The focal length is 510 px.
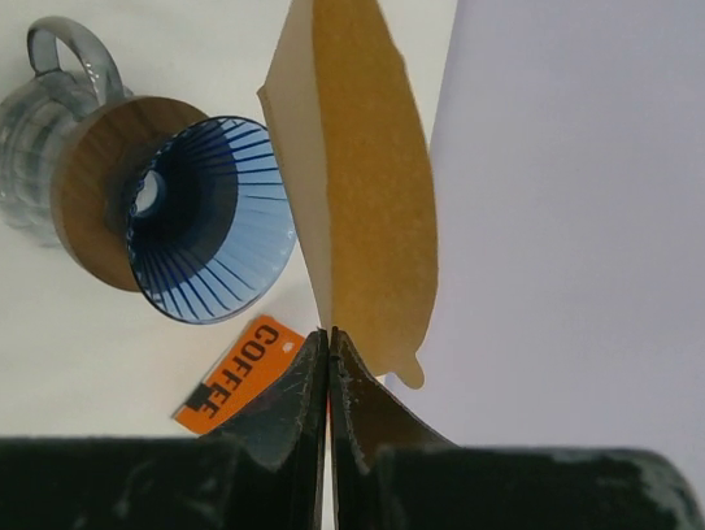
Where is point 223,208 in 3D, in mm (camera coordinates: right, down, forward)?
(-71, -31, 280)

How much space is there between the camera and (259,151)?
251 mm

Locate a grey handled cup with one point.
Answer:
(22, 164)

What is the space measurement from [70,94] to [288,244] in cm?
14.1

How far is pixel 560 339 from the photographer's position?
0.607m

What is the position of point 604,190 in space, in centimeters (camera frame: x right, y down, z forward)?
(27.4, -8.1, 55.8)

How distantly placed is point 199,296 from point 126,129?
0.085m

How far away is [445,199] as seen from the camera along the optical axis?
0.672 metres

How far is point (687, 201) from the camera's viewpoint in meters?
0.513

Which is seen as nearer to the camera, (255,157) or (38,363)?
(255,157)

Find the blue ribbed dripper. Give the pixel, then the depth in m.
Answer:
(204,227), 0.281 m

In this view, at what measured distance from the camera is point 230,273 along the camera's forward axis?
0.266 m

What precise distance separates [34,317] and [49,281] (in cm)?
2.6

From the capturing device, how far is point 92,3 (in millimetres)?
300

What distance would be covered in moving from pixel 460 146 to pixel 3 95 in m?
0.502

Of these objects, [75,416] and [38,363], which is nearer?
[38,363]

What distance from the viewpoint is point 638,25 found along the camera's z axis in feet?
1.703

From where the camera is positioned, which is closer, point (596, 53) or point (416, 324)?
point (416, 324)

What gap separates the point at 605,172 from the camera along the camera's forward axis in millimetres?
555

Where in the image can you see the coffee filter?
(361, 164)
